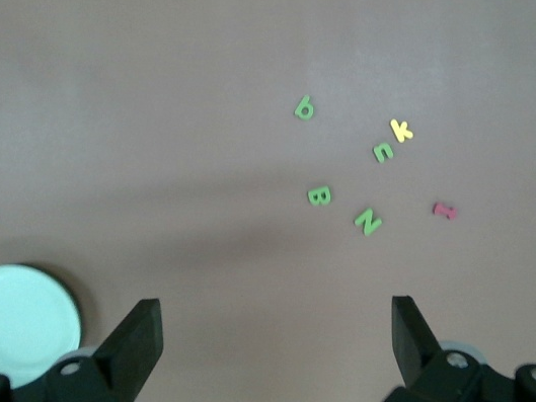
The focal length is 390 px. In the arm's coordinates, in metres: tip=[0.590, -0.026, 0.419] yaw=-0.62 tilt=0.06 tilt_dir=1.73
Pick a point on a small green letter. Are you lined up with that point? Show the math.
Small green letter: pixel (304, 110)
Spot straight below the gripper: (305, 180)
Offset right in the image ~ 0.000 m
Offset up in the image ~ 0.102 m
Image right, in the arm's axes = (cos(yaw), sin(yaw)) = (cos(-0.62), sin(-0.62)) = (0.814, -0.581)
Image up, in the arm's axes = (-sin(yaw), cos(yaw)) = (0.581, 0.814)
Move = offset right * image right + offset up * image up = 0.000 * (0.814, -0.581) + 0.102 * (0.581, 0.814) = (0.059, 0.083) m
Target = tip + move = (0.590, -0.026) + (0.059, 0.083) = (0.649, 0.057) m
Distance to move = sqrt(0.059**2 + 0.083**2) = 0.102 m
Lined up (within 0.02 m)? 0.102 >= 0.02, so no
